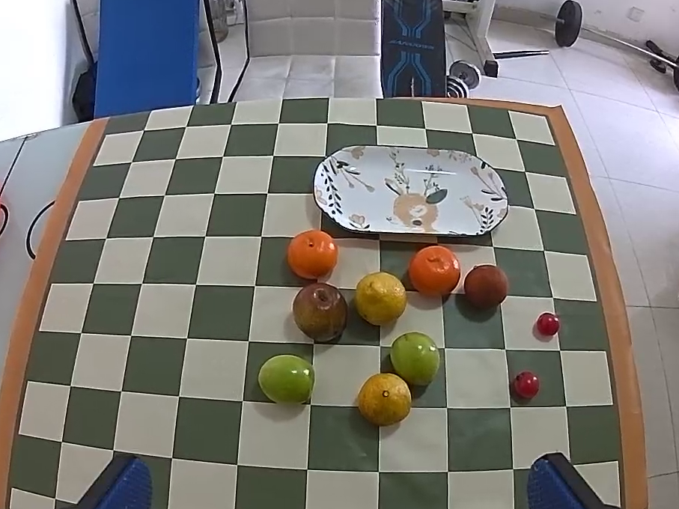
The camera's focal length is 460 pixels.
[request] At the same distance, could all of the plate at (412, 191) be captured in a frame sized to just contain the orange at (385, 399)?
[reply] no
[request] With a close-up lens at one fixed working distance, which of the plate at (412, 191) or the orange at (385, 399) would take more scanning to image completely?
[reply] the plate
